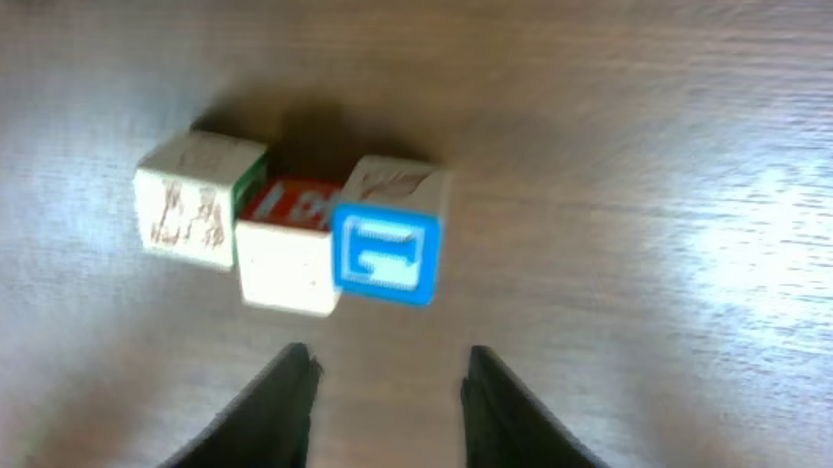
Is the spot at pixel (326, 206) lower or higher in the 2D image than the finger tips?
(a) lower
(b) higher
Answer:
(b)
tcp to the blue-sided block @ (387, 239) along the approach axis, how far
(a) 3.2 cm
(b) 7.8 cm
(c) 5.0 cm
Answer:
(c)
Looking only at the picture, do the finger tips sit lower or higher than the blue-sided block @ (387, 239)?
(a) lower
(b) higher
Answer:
(a)
